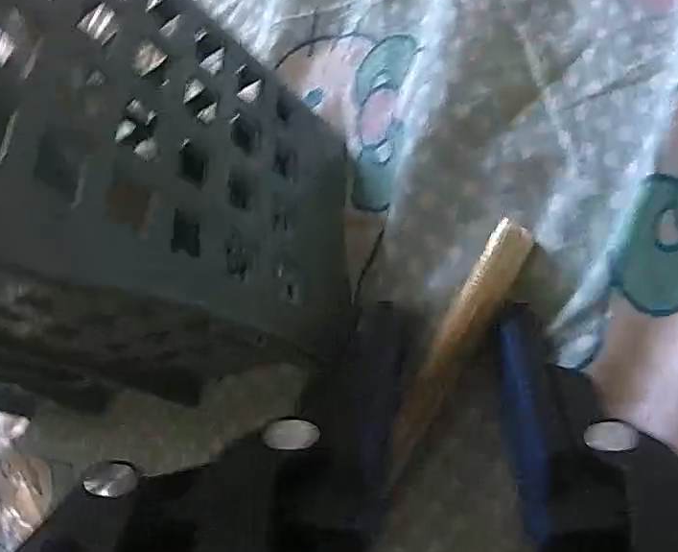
depth reading for the point at (524, 247) = 5 inches.
the point at (385, 87) observed depth = 6 inches.
the point at (336, 55) distance from viewpoint = 7 inches.
nearer to lens (the point at (306, 447) / the point at (242, 180)) = The point at (306, 447).
measured distance the point at (495, 139) to the point at (306, 447) = 3 inches.
d(the point at (385, 87), the point at (242, 180)) = 2 inches.
